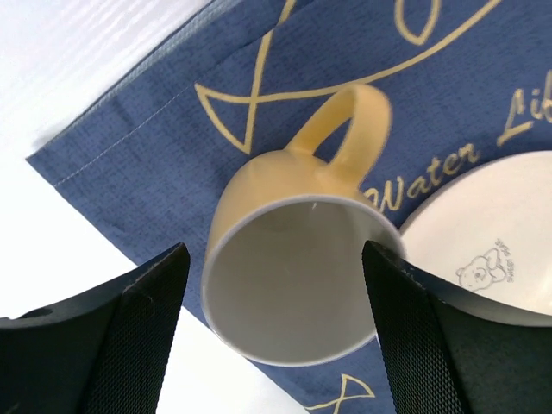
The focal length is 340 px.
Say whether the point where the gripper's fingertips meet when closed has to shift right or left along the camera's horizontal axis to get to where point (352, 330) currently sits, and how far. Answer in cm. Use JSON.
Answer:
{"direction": "right", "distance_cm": 3.4}

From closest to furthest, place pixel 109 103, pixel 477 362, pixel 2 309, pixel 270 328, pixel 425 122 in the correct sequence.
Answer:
pixel 477 362
pixel 270 328
pixel 109 103
pixel 425 122
pixel 2 309

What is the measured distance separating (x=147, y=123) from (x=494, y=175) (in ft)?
0.714

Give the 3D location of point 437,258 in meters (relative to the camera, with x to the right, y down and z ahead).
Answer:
(0.118, 0.036, 0.249)

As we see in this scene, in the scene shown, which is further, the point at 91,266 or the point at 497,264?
the point at 497,264

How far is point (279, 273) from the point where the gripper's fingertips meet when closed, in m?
0.042

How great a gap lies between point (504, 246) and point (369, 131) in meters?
0.201

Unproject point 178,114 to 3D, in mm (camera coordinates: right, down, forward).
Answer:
(-56, -54, 189)

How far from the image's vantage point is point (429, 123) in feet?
0.690

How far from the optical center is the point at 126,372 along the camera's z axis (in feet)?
0.291

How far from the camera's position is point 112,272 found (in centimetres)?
23.2

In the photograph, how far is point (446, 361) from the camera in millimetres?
77

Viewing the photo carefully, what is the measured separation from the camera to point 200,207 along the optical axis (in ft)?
0.696

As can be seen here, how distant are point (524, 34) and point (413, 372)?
0.207 meters

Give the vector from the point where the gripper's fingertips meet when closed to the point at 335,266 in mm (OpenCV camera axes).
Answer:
(31, 12, 28)

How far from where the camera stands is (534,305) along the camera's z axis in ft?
0.915

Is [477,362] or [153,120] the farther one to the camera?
[153,120]

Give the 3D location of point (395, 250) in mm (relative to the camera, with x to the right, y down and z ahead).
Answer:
(46, 16, 133)

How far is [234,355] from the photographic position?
0.897 feet

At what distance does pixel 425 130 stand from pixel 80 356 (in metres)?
0.211

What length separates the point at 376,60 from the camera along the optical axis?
0.614 feet

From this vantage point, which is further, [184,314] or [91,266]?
[184,314]

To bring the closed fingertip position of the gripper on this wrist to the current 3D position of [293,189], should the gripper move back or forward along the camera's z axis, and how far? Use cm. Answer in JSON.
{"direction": "back", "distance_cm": 2.6}

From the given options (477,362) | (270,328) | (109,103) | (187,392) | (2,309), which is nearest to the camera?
(477,362)

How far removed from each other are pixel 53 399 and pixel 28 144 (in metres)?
0.180

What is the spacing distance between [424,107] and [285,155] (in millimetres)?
96

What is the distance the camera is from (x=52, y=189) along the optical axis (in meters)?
0.205
